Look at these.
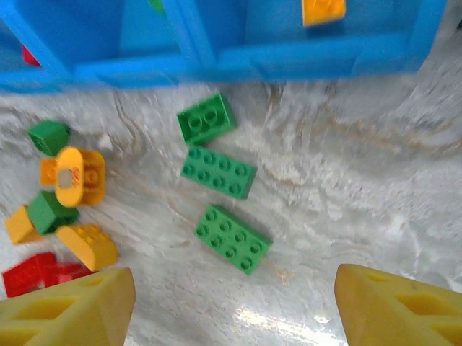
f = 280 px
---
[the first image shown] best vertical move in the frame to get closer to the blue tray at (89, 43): up
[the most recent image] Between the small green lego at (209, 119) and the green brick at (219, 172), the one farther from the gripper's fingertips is the small green lego.
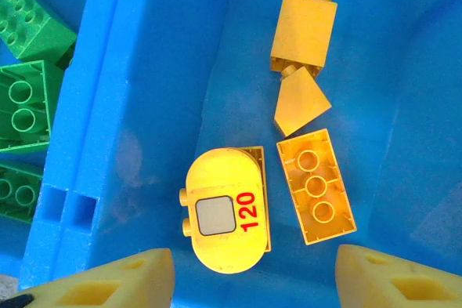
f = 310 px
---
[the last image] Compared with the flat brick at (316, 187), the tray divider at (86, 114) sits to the left in the photo.
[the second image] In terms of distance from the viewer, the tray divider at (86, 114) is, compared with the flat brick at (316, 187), closer.
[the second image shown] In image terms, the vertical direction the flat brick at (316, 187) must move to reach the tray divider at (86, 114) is up.
